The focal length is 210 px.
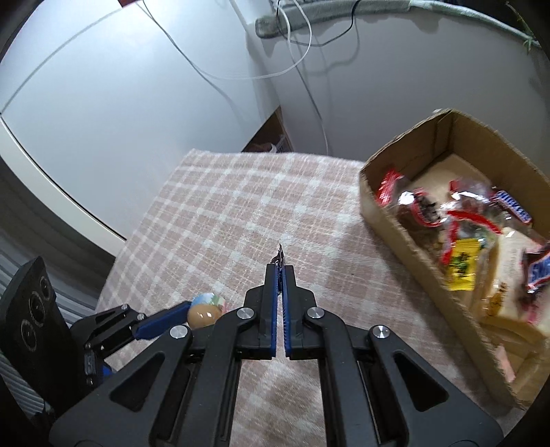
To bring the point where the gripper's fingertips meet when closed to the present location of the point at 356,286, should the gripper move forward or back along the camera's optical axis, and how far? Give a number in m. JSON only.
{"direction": "forward", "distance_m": 0.035}

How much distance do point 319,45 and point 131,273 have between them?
2.181 feet

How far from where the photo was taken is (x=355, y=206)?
0.682ft

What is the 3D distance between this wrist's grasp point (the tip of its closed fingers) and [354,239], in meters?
0.094

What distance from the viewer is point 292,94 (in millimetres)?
610

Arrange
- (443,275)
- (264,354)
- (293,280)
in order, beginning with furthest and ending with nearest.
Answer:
(443,275), (293,280), (264,354)

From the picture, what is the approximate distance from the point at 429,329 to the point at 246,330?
0.148 meters

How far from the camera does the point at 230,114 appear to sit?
50.9cm

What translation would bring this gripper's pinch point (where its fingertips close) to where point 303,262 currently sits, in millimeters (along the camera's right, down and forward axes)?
(24, 6, 66)

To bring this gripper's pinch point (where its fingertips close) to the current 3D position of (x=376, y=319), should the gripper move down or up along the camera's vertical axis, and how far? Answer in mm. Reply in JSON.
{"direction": "down", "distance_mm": 46}

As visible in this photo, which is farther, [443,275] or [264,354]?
[443,275]

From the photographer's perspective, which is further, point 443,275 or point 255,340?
point 443,275

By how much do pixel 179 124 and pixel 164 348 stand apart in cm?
45.6

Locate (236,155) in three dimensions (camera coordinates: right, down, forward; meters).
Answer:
(-0.065, -0.101, 0.334)

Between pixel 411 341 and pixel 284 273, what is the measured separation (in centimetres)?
12.2

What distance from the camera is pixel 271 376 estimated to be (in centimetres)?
14.2

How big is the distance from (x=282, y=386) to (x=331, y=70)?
660 millimetres

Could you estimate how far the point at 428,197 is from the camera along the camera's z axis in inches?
5.53

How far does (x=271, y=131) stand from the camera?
0.762 meters

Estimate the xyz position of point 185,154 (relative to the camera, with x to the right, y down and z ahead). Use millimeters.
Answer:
(-203, -142, 432)

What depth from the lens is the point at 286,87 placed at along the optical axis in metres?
0.594

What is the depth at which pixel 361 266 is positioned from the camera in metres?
0.172

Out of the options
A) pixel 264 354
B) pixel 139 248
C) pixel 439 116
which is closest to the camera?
pixel 264 354

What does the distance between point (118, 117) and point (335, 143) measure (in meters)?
0.661

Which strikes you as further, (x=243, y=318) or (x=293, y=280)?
(x=293, y=280)

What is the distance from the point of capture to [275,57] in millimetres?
507

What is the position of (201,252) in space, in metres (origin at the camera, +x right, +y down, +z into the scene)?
(-0.092, 0.043, 0.248)
